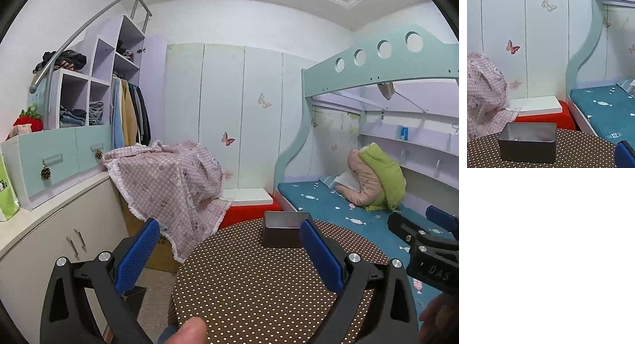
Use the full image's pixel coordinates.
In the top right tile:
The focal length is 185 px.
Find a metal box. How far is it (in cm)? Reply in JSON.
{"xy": [528, 142], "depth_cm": 43.1}
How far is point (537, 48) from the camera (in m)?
1.672
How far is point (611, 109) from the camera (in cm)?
134.7
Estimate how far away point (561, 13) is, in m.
1.590
